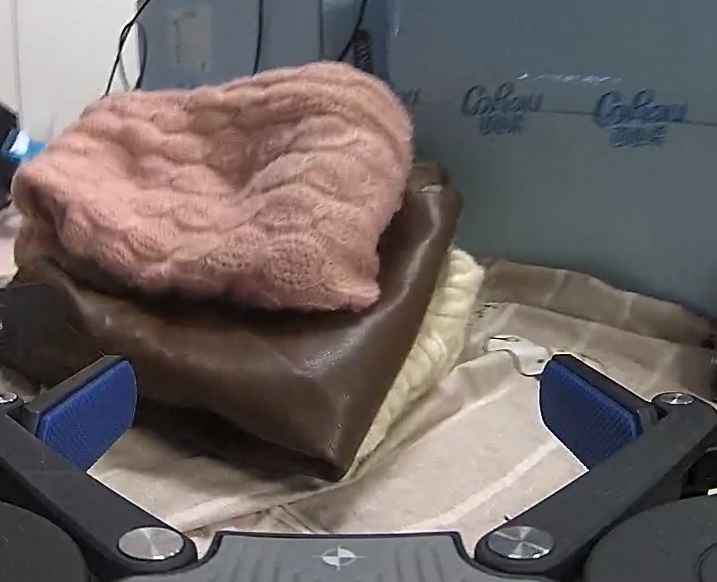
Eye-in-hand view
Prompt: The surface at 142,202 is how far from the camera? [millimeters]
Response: 298

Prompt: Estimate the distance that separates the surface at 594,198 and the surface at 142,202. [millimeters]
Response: 246

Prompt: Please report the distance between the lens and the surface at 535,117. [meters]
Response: 0.35

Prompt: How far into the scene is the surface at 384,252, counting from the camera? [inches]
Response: 11

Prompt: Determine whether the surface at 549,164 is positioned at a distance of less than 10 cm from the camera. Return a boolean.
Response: False

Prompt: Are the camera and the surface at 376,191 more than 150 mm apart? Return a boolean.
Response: True

